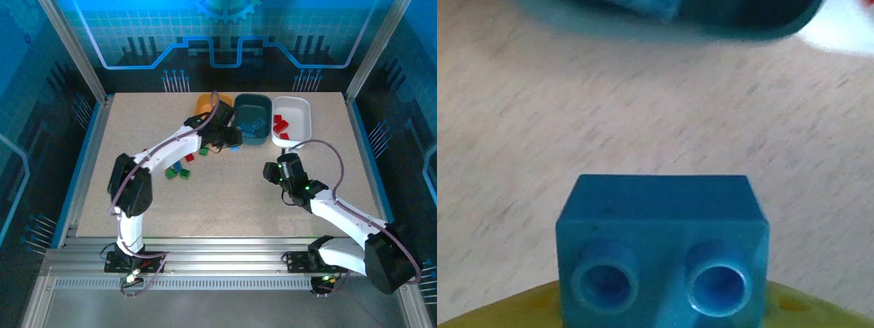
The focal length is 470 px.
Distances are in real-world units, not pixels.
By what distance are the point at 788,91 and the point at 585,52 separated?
0.131m

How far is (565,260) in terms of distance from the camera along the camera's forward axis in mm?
66

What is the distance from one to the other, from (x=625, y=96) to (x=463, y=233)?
0.104 meters

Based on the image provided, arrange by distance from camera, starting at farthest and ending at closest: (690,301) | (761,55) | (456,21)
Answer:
(761,55), (456,21), (690,301)

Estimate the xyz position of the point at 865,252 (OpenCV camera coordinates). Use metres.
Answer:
(0.142, 0.060, 0.322)

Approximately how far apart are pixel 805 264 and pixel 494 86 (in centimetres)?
21.4

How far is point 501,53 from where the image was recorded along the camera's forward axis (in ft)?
0.729

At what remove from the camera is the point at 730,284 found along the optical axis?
68 mm

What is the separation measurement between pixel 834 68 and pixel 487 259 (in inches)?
9.46

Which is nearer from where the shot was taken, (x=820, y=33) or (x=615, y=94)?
(x=615, y=94)

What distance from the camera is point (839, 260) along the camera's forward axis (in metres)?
0.313

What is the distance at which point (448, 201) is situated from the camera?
216mm

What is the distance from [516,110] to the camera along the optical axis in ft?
0.742

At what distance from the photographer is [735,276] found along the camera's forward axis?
0.068 m

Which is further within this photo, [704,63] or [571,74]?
[704,63]

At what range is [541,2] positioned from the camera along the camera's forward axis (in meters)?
0.166

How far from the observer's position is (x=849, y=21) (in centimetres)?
24.2

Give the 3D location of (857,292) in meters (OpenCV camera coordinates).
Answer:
(0.136, 0.086, 0.320)

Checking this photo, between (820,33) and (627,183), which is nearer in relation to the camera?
(627,183)

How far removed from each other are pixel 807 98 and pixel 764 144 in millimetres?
46

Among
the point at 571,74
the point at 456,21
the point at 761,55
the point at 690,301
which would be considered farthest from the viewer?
the point at 761,55

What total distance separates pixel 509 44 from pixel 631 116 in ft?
0.234

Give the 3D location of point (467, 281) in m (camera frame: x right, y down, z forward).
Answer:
(-0.087, 0.054, 0.220)
